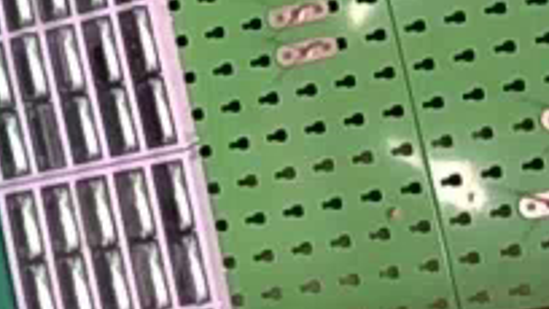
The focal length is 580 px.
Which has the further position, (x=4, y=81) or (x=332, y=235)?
(x=332, y=235)

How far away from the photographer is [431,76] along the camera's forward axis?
2.539ft

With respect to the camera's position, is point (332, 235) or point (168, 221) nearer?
point (168, 221)

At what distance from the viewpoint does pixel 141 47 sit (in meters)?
0.605

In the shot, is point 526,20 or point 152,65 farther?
point 526,20

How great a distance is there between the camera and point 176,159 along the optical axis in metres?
0.614

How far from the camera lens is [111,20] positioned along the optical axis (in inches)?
23.56

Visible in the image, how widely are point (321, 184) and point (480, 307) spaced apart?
0.808ft

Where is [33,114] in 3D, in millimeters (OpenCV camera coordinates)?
(-263, -43, 601)

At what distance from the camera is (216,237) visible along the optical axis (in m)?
0.758

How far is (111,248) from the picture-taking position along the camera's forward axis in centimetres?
61.1

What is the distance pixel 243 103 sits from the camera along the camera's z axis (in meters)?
0.766

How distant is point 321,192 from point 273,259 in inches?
4.24

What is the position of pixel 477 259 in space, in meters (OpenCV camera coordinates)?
(0.247, 0.129, 0.795)

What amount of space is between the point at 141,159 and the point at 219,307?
0.581 feet

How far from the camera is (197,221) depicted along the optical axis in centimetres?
61.9

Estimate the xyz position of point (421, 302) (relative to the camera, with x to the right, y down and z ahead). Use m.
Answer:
(0.178, 0.184, 0.791)

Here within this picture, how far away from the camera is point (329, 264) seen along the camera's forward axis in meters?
0.784

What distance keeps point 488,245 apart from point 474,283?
0.164 ft

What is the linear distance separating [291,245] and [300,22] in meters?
0.290

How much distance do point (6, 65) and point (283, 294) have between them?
45.0cm
